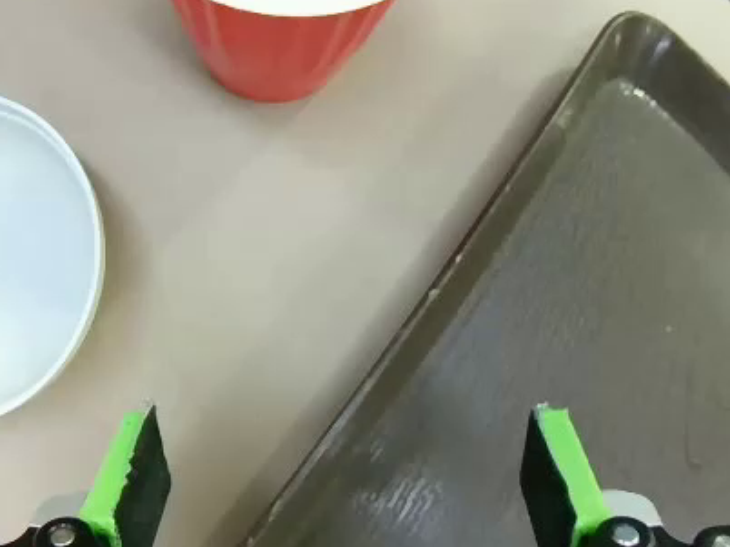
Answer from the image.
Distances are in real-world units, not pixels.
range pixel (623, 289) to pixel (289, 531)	0.171 m.
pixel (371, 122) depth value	0.268 m.
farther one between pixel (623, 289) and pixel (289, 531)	Pixel (623, 289).
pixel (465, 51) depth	0.280 m.
